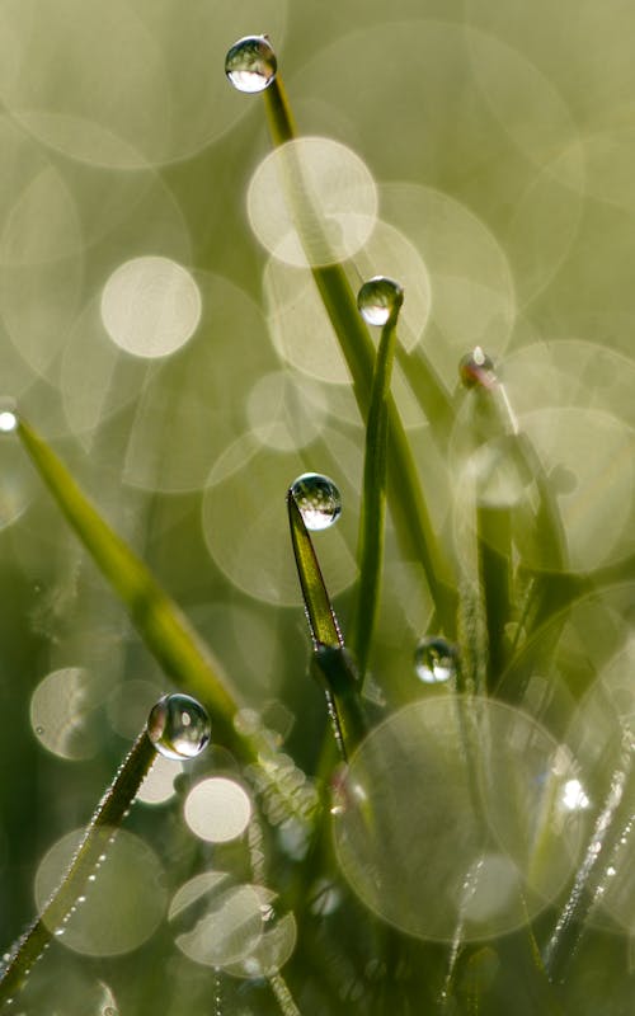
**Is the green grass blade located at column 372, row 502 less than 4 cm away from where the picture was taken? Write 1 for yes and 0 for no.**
0

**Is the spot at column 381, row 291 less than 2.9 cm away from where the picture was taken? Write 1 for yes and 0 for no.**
0

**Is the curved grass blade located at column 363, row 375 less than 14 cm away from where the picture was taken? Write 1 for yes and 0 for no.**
1

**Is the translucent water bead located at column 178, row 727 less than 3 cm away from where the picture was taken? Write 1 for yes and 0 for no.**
0

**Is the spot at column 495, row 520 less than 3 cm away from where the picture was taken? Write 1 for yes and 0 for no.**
0

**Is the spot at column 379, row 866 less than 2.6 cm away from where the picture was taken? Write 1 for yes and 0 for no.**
0

